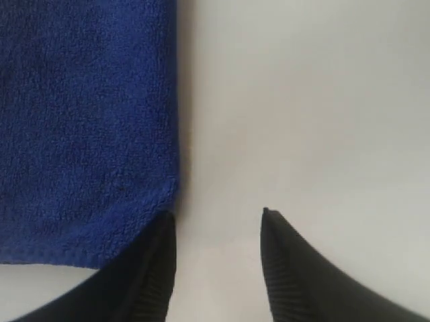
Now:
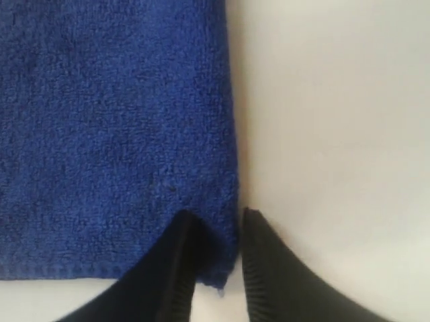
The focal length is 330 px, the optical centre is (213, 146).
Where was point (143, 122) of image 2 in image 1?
[100, 131]
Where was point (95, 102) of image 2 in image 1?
[60, 113]
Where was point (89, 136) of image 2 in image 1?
[52, 141]
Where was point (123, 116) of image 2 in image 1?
[83, 126]
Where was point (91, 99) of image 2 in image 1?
[56, 110]
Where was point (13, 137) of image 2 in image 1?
out of view
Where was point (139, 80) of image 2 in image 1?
[100, 96]
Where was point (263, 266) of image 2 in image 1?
on the gripper
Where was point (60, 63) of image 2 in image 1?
[32, 78]
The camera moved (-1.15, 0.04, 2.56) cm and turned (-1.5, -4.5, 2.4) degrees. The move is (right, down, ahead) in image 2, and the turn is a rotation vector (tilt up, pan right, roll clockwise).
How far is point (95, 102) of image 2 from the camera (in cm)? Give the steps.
In image 1: (60, 113)
Lens distortion: small
Corrected for the turn = (60, 113) rotated by (1.5, 4.5, -2.4) degrees = (89, 111)
Shift in y = 111 − 102 = 9 px, too small to triangulate
Depth ≈ 13.2 cm
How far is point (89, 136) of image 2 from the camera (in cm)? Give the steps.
In image 1: (52, 141)
Lens distortion: small
Corrected for the turn = (52, 141) rotated by (1.5, 4.5, -2.4) degrees = (83, 139)
Shift in x = 83 − 89 = -6 px, too small to triangulate
Depth ≈ 13.2 cm
